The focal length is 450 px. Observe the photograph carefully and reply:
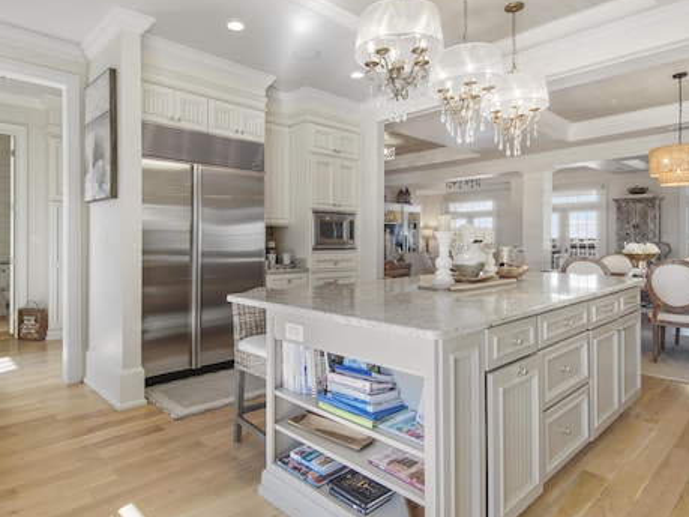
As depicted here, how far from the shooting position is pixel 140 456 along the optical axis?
7.73ft

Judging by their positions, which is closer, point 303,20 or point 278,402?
point 278,402

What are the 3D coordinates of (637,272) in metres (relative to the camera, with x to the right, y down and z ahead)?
(3.32, 0.16, 5.38)

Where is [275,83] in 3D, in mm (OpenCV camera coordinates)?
(-700, -1749, 4465)

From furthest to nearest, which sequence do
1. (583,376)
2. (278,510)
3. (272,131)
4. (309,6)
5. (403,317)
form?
(272,131) > (309,6) > (583,376) > (278,510) > (403,317)

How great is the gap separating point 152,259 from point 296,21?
2.07 metres

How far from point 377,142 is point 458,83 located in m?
2.09

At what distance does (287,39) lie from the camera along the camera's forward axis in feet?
11.4

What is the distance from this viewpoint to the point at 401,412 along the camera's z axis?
1777 mm

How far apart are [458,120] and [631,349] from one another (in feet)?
6.52

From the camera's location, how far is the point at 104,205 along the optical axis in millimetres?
3309

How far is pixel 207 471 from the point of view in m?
2.22

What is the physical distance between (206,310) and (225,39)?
2197mm

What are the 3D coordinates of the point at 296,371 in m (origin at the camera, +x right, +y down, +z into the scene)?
(-0.22, 0.50, 1.98)

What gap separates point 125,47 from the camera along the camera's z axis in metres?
3.08

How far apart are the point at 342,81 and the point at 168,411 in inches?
131

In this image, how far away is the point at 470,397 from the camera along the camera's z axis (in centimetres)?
155

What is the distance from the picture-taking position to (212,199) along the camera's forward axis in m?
3.79

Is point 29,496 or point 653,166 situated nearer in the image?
point 29,496

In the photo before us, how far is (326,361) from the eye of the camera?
1.95m

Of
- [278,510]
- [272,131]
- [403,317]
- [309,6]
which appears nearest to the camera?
[403,317]

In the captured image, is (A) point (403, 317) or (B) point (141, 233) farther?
(B) point (141, 233)

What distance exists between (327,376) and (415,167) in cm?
730
